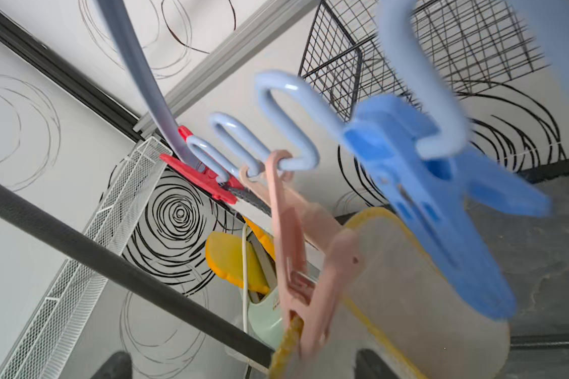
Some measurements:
(1) From this vantage point, how far off is the pink peg seen at [299, 277] in millimetres? Format: JSON
Solution: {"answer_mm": 138}
(2) gripper has to go left to reach the pink peg seen at [299, 277]? Format: JSON
Solution: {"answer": false}
